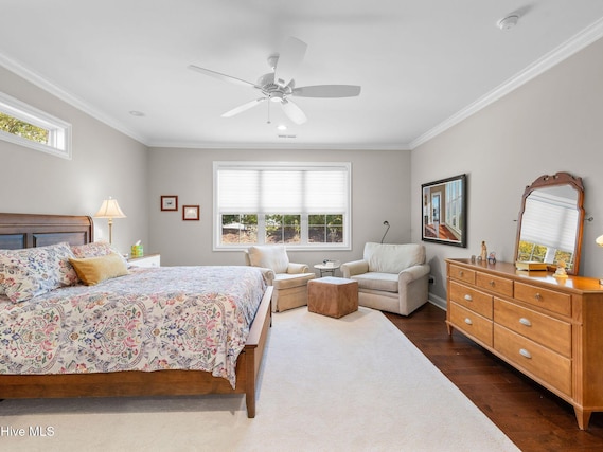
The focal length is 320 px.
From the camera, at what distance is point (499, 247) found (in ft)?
11.6

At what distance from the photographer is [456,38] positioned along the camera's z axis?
2.50 m

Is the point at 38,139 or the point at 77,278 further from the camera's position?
the point at 38,139

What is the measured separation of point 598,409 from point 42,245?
457cm

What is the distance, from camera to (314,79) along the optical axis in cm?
320

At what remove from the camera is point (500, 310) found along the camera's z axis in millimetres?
2724

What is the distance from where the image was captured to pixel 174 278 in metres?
2.79

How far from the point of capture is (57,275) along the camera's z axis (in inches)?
99.9

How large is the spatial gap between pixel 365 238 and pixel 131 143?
4.21 meters

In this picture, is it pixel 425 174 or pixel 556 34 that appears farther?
pixel 425 174

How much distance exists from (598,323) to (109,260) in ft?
12.2

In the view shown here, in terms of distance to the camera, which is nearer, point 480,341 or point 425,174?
point 480,341

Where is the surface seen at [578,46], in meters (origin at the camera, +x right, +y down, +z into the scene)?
(2.15, -1.40, 2.53)

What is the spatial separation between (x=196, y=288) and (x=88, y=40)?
84.2 inches

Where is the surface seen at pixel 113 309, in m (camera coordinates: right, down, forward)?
(-1.25, 0.56, 2.11)

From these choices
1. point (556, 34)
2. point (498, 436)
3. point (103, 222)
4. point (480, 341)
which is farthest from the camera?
point (103, 222)

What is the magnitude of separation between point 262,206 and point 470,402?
428 centimetres

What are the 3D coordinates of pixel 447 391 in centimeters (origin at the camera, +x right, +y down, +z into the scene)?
(111, 126, 245)

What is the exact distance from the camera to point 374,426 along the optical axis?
2.04 meters

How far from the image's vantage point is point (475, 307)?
309 cm

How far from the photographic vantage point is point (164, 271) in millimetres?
3225

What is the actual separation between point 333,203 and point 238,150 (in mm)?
1941

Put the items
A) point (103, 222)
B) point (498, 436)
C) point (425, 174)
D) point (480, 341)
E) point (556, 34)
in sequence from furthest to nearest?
point (425, 174) → point (103, 222) → point (480, 341) → point (556, 34) → point (498, 436)
